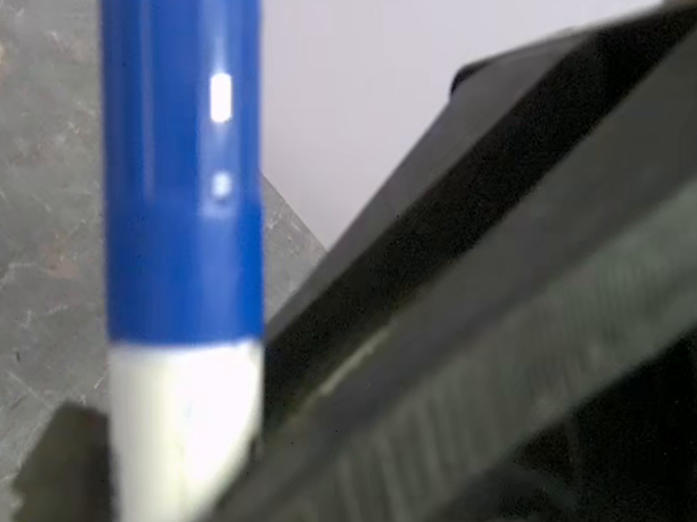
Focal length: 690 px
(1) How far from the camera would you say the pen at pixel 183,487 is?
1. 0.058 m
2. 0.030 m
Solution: 1. 0.058 m
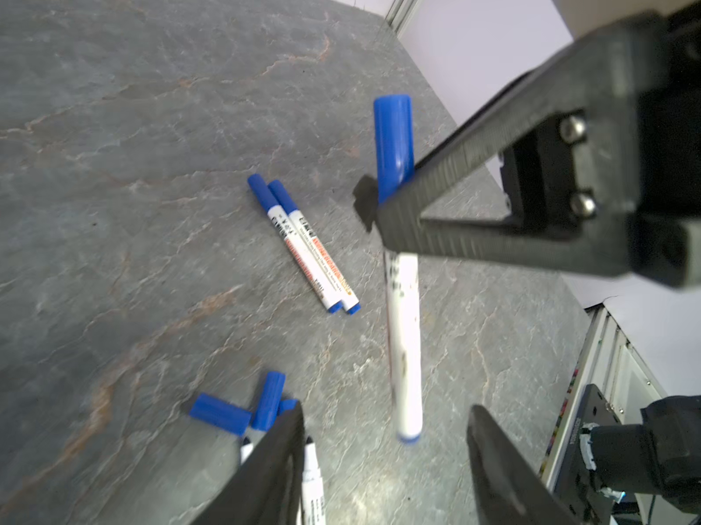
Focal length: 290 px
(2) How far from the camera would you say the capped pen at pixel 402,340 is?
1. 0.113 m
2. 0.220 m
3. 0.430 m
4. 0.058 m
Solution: 1. 0.113 m
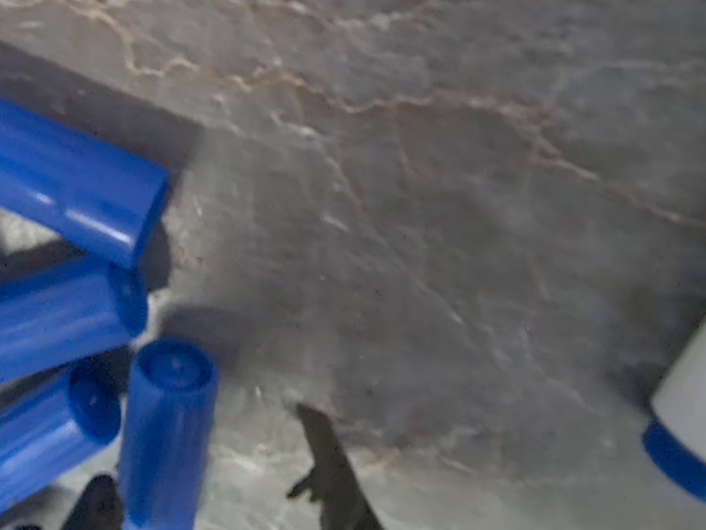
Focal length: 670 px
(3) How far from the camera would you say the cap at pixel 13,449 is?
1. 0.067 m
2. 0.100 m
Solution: 2. 0.100 m
